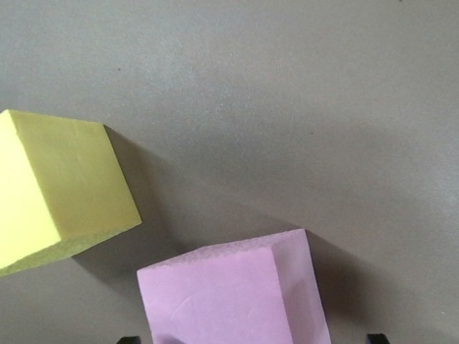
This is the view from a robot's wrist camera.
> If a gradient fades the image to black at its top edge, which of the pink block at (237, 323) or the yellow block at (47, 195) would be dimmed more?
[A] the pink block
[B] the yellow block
[B]
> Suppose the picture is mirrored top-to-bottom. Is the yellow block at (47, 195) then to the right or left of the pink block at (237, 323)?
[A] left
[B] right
[A]
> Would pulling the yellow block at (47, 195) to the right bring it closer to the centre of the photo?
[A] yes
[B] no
[A]
